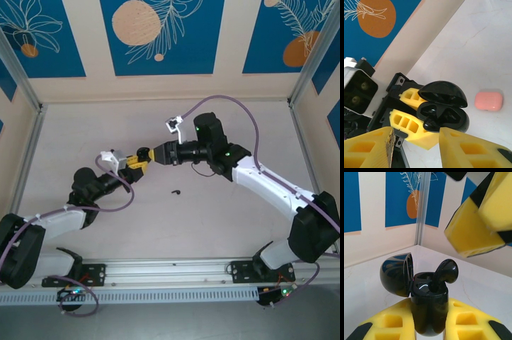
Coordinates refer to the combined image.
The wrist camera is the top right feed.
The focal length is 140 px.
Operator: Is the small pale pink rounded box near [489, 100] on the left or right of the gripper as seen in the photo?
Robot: right
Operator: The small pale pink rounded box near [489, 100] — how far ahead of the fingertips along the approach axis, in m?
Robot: 0.194 m from the fingertips.
